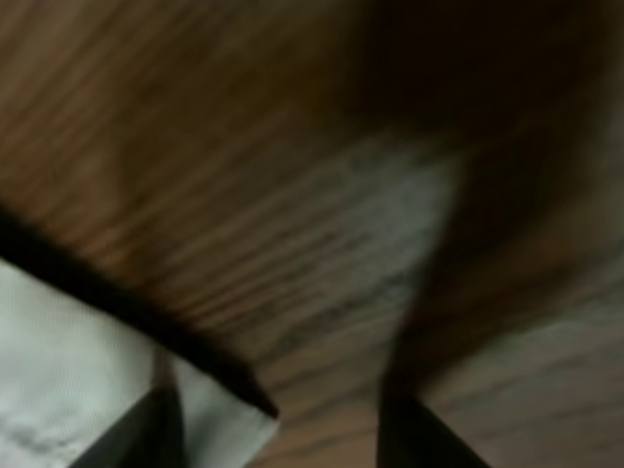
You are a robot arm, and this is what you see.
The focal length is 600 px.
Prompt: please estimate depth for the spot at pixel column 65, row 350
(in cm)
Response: The spot at pixel column 65, row 350 is at a depth of 9.6 cm.

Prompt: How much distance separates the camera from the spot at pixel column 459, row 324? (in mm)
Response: The z-distance from the camera to the spot at pixel column 459, row 324 is 86 mm.

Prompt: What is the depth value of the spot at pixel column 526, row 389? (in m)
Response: In camera coordinates, the spot at pixel column 526, row 389 has a depth of 0.094 m.

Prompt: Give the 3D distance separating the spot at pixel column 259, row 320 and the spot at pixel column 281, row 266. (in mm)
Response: The vector from the spot at pixel column 259, row 320 to the spot at pixel column 281, row 266 has a length of 13 mm.

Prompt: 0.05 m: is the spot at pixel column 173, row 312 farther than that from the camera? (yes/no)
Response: Yes

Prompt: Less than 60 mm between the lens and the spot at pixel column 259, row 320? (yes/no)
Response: No

